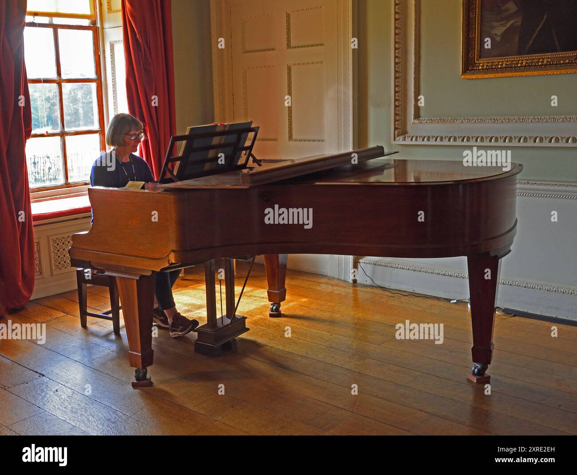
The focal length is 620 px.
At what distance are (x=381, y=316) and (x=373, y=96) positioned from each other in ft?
5.05

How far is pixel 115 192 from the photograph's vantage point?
2570 millimetres

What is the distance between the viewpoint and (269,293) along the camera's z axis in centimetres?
371

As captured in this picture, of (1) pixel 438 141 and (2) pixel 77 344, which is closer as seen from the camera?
(2) pixel 77 344

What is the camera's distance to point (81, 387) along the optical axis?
2791 millimetres

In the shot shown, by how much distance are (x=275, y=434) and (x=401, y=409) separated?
54 cm

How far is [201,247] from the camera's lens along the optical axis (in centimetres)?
243

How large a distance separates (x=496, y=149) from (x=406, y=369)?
61.0 inches

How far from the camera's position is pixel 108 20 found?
4516 mm

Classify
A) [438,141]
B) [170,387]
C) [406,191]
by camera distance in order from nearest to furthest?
[406,191] < [170,387] < [438,141]

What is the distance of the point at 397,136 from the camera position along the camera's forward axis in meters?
4.14

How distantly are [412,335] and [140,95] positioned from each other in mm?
2533

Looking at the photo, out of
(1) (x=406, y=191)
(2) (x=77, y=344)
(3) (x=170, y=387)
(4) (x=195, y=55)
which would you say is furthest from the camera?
(4) (x=195, y=55)

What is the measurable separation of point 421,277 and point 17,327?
8.21 ft

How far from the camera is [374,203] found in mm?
2355

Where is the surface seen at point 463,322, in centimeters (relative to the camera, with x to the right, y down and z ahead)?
(99, 48, 354)

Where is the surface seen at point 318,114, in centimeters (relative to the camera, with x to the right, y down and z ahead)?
(22, -90, 454)

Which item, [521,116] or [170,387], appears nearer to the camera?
[170,387]

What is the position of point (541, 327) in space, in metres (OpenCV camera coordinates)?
(1.40, 0.50, 3.46)

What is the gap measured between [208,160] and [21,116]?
64.4 inches

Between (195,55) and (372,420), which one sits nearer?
(372,420)
